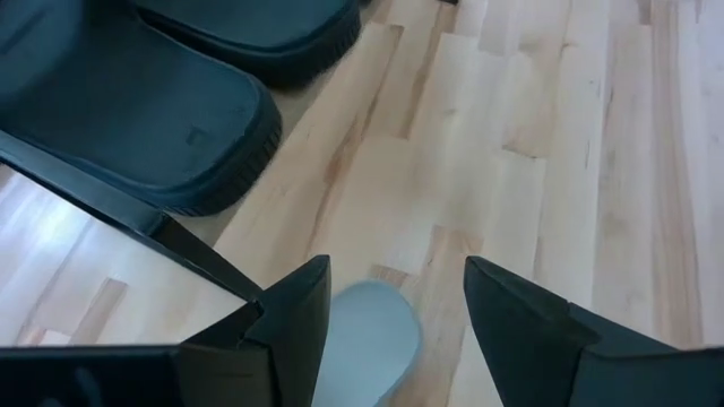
Straight-line range from the fingertips to the light grey slide seen at (x=362, y=338): 172 millimeters.
